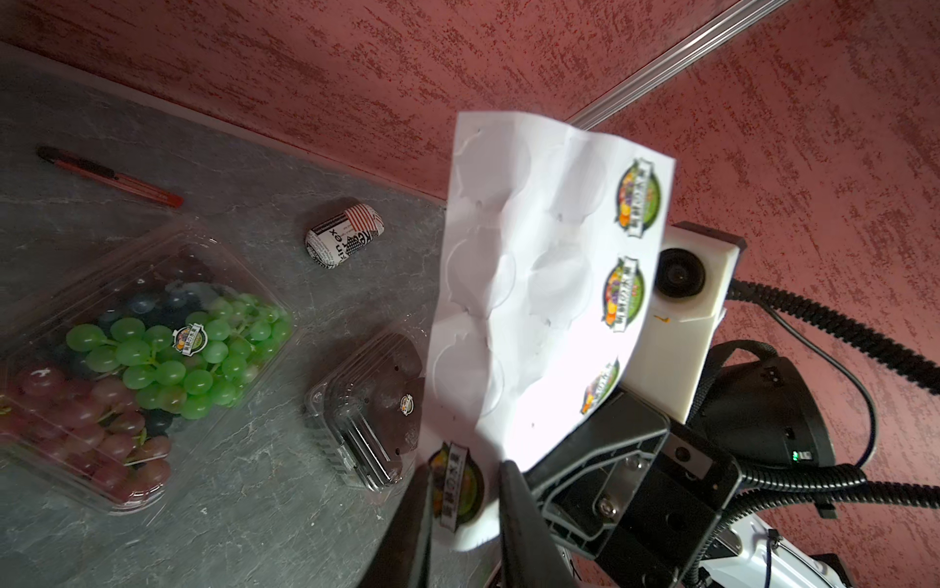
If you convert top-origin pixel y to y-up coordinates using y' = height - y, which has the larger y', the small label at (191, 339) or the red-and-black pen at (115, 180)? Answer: the red-and-black pen
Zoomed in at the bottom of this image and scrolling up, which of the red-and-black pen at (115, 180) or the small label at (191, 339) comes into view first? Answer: the small label
